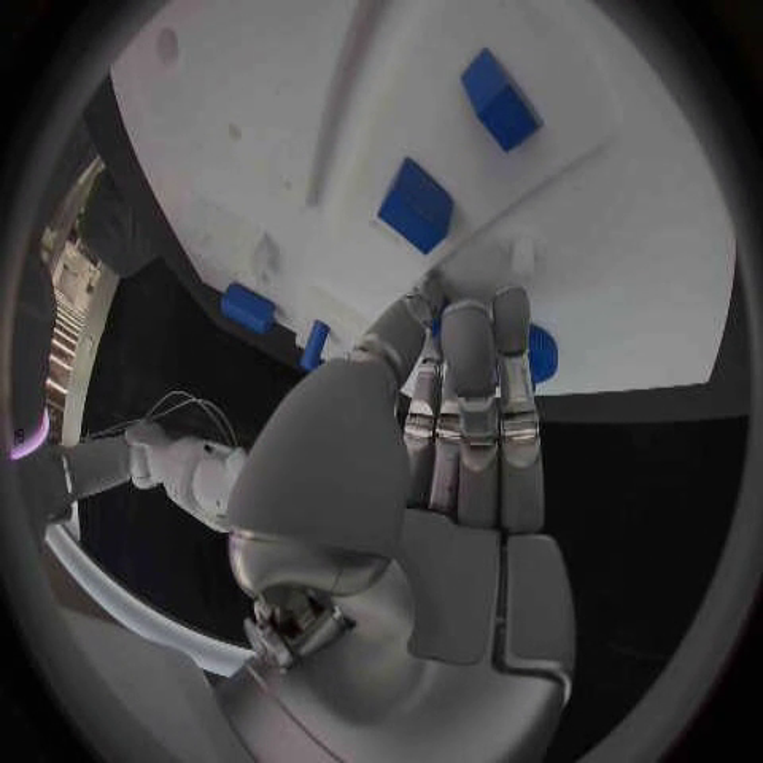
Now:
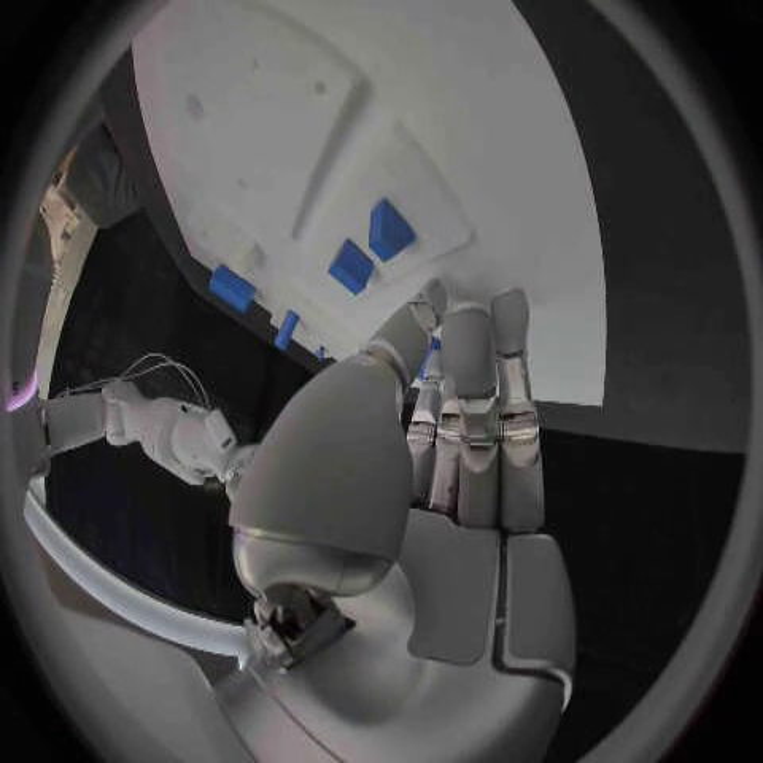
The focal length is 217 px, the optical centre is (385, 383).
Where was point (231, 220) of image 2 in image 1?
[232, 210]
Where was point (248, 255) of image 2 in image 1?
[257, 251]
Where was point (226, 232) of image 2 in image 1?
[228, 229]
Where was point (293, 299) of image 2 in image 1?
[319, 306]
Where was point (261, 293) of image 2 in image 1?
[282, 309]
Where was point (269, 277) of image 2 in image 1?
[287, 283]
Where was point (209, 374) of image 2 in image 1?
[236, 407]
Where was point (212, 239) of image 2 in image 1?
[212, 243]
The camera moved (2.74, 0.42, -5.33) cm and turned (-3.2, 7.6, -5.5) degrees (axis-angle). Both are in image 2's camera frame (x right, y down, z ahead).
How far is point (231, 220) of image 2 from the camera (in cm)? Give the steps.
Match in image 1: (232, 210)
Lens distortion: too large to triangulate
Estimated depth ≈ 14.3 cm
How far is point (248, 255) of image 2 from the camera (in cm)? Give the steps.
Match in image 1: (257, 251)
Lens distortion: too large to triangulate
Estimated depth ≈ 16.3 cm
